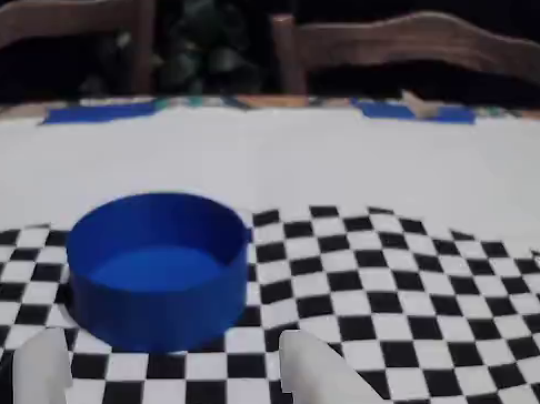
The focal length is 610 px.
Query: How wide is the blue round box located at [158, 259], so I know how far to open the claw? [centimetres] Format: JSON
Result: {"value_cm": 9}
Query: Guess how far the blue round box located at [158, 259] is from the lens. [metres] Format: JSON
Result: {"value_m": 0.38}
